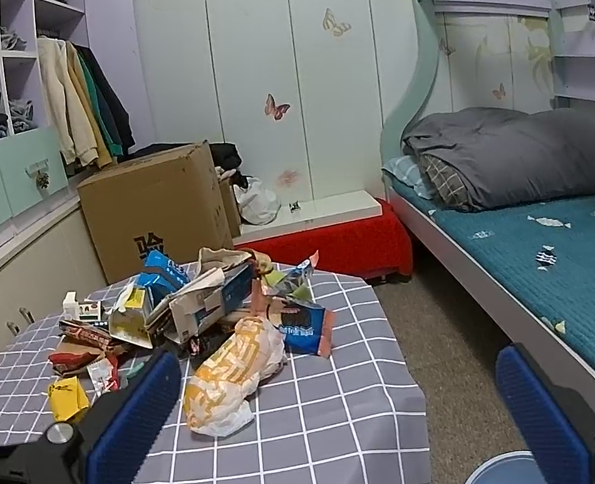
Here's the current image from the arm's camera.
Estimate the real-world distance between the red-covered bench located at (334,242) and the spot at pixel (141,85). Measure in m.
1.20

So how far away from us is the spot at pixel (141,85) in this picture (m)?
1.65

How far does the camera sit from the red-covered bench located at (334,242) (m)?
1.70

